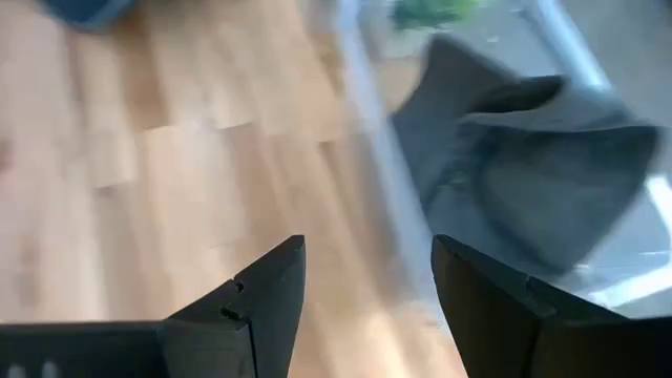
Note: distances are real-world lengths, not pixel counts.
| the point at 314,341 to the point at 135,44 dist | 36.9 centimetres |
| camera range to the point at 187,280 | 29.9 centimetres |
| depth order the point at 617,335 vs the point at 553,153 - farther | The point at 553,153 |
| the point at 580,143 distance from viewpoint | 21.5 centimetres |
| the point at 531,124 camera depth | 21.1 centimetres |
| distance camera to the point at 314,341 | 29.8 centimetres |
